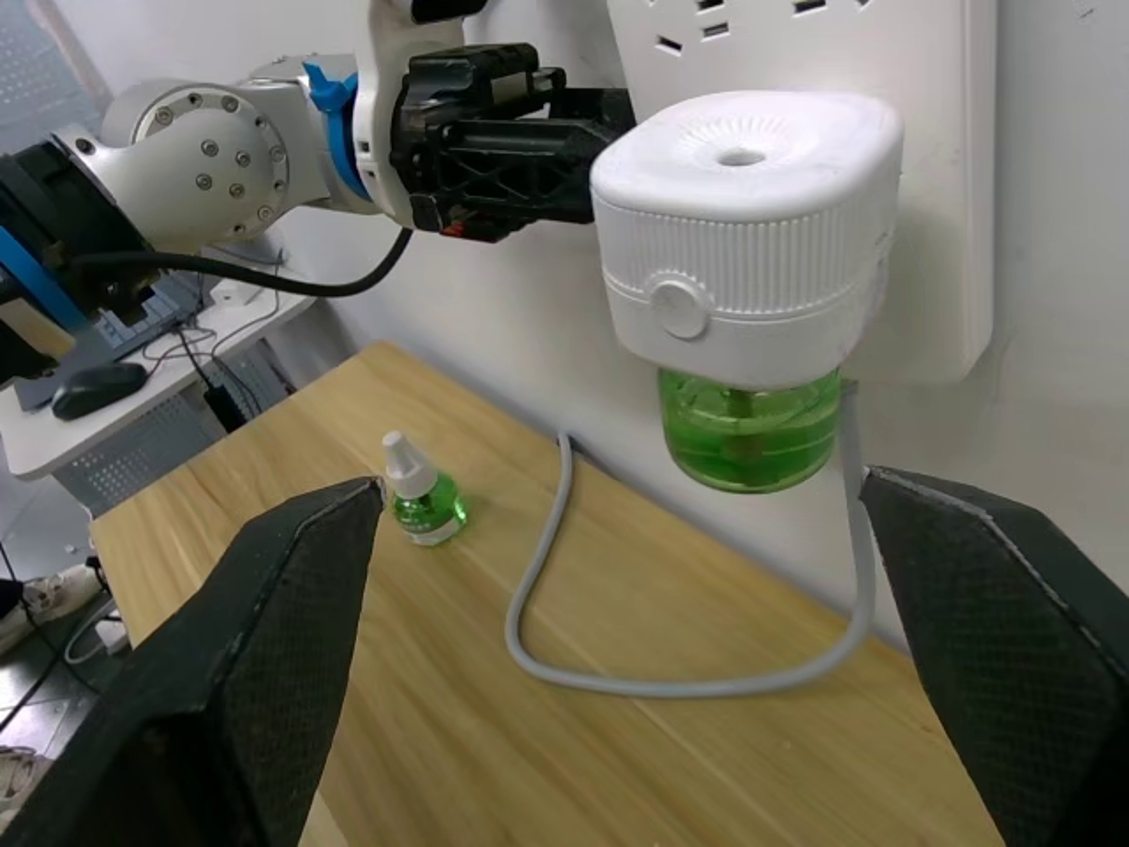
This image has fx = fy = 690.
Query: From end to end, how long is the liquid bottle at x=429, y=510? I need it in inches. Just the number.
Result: 3.0
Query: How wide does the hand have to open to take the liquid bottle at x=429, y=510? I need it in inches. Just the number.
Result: 1.4
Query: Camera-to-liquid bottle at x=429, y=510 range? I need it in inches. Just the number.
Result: 17.0
